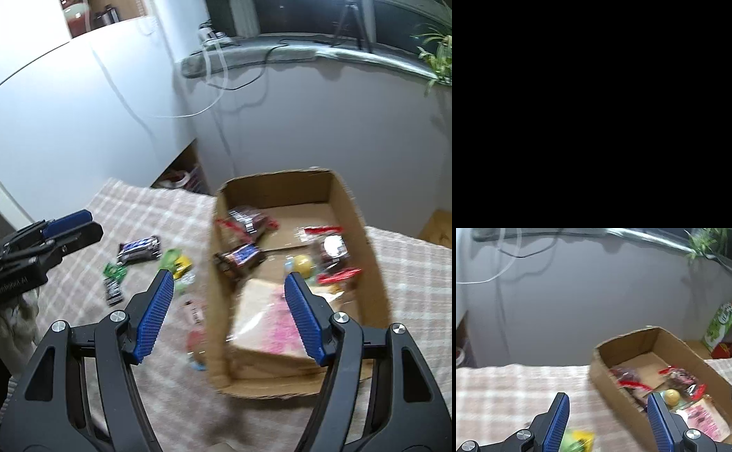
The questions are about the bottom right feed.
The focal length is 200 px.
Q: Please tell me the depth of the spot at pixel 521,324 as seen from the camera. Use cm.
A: Looks like 70 cm.
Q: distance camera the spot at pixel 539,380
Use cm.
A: Close to 29 cm.
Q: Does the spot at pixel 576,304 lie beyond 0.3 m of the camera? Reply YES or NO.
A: YES
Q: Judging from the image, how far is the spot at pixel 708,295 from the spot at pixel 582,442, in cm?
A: ~83 cm
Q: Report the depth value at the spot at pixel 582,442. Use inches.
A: 9 in, roughly.
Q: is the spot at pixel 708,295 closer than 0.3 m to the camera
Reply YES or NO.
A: NO
